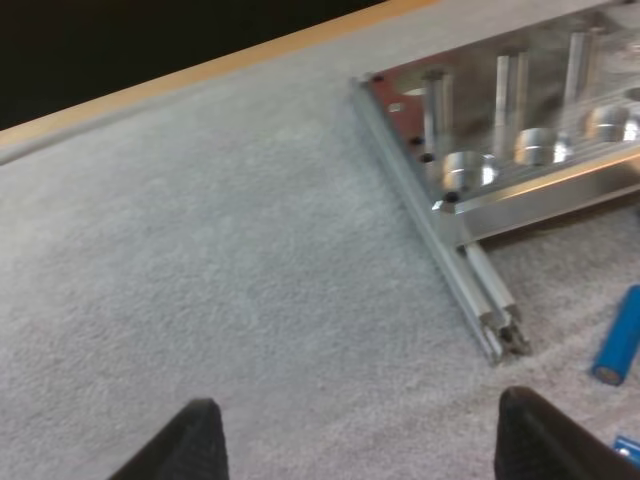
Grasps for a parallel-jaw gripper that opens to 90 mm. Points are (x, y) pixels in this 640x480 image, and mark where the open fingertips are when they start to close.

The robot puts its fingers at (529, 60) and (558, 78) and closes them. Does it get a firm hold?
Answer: No

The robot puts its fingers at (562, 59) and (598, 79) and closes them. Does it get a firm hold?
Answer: Yes

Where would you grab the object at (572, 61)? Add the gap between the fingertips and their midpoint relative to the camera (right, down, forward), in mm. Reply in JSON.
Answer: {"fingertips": [[565, 60], [597, 78]], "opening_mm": 33, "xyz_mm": [179, -131, 442]}

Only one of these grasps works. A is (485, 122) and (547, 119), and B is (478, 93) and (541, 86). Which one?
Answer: B

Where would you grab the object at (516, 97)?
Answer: [[481, 91], [539, 89]]

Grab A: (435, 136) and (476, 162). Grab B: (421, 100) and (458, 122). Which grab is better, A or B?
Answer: B

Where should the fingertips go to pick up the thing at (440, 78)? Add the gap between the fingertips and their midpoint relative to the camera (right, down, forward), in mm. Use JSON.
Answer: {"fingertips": [[397, 111], [478, 115]], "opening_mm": 58, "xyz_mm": [74, -98, 435]}

